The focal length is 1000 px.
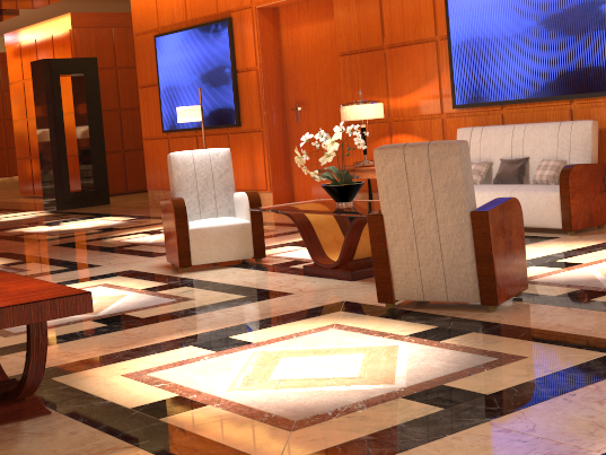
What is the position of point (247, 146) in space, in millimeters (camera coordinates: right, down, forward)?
(-734, -1077, 13186)

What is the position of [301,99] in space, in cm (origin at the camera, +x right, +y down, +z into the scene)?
(-2, -164, 1275)

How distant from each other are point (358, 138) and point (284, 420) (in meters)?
4.06

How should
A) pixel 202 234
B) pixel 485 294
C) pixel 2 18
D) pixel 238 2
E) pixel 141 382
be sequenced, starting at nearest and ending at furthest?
pixel 141 382
pixel 485 294
pixel 202 234
pixel 238 2
pixel 2 18

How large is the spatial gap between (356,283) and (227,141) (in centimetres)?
699

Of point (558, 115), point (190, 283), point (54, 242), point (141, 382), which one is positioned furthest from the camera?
point (54, 242)

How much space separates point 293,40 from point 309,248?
19.4ft

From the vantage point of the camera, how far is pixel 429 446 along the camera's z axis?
3468 mm

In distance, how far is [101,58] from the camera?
738 inches

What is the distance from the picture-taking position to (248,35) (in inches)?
506

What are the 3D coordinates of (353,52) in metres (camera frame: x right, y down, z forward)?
(0.58, -1.99, 11.33)

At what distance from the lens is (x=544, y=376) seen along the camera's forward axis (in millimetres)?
4228

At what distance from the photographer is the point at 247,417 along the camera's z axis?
3.96 meters

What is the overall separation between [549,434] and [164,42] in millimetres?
11789

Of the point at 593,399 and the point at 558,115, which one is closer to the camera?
the point at 593,399

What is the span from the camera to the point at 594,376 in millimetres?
4172

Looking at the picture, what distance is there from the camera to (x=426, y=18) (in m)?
10.4

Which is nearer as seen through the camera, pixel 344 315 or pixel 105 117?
pixel 344 315

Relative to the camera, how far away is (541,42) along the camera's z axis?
9208 mm

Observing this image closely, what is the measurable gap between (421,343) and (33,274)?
4.70 metres

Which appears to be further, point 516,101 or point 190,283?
point 516,101

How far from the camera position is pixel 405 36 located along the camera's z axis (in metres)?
10.6

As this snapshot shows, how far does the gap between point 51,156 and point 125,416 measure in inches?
499
